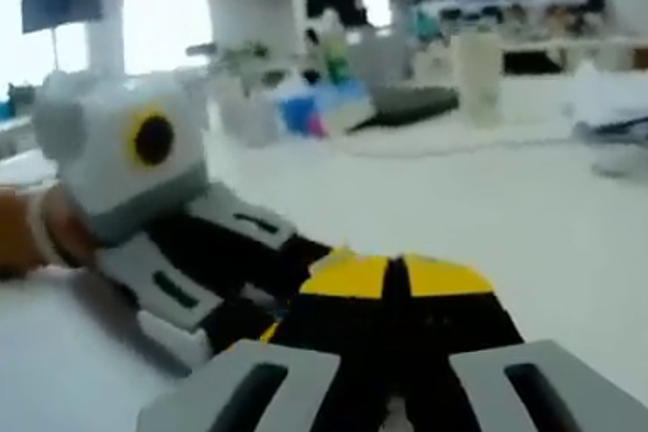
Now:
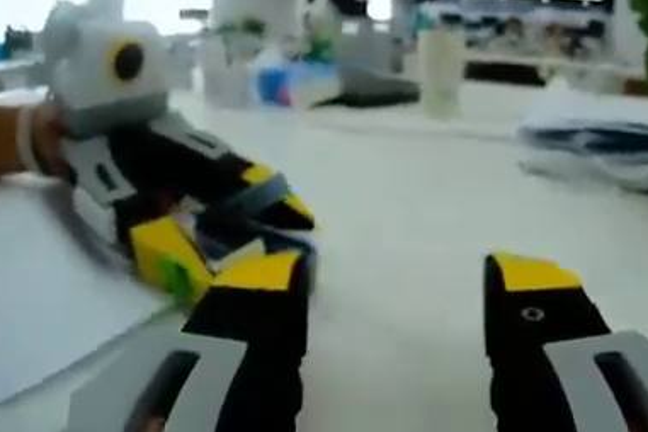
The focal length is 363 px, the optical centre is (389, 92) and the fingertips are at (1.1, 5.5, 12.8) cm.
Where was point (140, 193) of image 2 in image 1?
[226, 300]
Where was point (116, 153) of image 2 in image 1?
[165, 249]
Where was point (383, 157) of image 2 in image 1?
[447, 183]
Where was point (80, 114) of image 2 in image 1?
[105, 216]
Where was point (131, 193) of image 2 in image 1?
[216, 303]
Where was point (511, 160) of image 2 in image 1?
[581, 164]
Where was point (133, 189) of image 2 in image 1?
[216, 298]
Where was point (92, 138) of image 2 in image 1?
[131, 239]
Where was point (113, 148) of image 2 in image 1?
[159, 244]
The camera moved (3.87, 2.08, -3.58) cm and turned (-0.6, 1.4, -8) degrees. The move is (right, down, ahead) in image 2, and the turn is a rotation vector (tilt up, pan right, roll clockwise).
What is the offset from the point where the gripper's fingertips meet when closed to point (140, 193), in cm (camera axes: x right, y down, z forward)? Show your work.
In image 1: (226, 300)
Lens distortion: too large to triangulate
Estimated depth: about 13.9 cm
Right of the camera: about -12.0 cm
Down from the camera: about 4.8 cm
From the fingertips = (right, down, depth) - fingertips = (-12.0, 4.8, 13.9) - (1.1, 5.5, 12.8) = (-13.1, -0.7, 1.1) cm
If I closed now, would that point be between the fingertips? no
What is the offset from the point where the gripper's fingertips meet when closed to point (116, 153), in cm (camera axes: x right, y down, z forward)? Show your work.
In image 1: (165, 249)
Lens distortion: too large to triangulate
Estimated depth: about 16.3 cm
Right of the camera: about -15.7 cm
Down from the camera: about 3.5 cm
From the fingertips = (right, down, depth) - fingertips = (-15.7, 3.5, 16.3) - (1.1, 5.5, 12.8) = (-16.8, -2.0, 3.5) cm
If I closed now, would that point be between the fingertips? no
